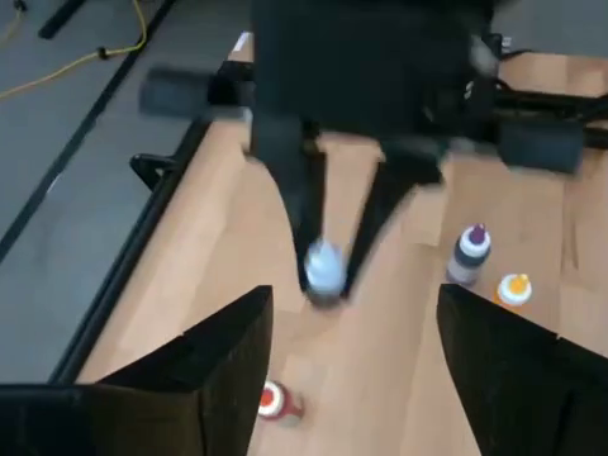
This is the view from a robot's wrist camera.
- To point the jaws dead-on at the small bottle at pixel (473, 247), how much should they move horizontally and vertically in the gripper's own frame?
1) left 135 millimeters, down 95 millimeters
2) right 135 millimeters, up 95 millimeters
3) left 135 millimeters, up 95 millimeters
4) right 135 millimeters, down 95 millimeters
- 4)
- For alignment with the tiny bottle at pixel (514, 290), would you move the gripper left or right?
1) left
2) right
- 2)
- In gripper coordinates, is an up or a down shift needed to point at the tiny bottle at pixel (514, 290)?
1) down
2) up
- 1)
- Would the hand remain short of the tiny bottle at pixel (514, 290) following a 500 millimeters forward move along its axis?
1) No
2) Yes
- 1)
